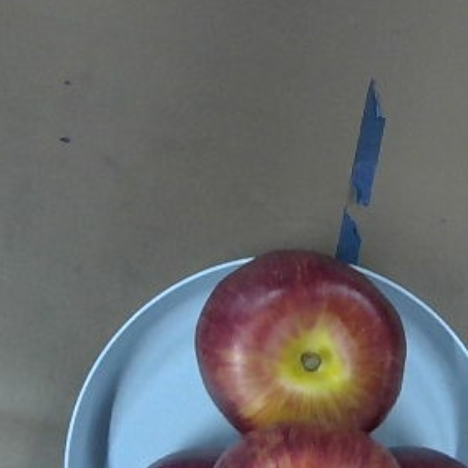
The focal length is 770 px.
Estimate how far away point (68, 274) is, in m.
0.328
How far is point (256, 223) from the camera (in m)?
0.332
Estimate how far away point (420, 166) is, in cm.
33.4
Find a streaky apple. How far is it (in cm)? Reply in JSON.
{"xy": [301, 342], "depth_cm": 26.4}
